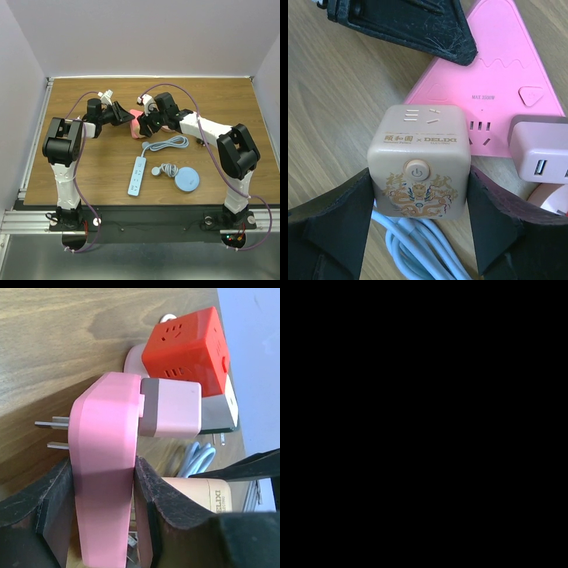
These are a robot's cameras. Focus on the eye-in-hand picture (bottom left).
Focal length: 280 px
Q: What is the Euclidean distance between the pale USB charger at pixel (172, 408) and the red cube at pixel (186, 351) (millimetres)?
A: 58 millimeters
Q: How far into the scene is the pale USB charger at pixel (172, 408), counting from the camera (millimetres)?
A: 198 millimeters
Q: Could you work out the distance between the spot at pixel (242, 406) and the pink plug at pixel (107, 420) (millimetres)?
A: 723 millimeters
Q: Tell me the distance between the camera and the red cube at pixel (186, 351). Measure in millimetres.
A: 226 millimeters
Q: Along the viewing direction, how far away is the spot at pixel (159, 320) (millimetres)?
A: 363 millimeters
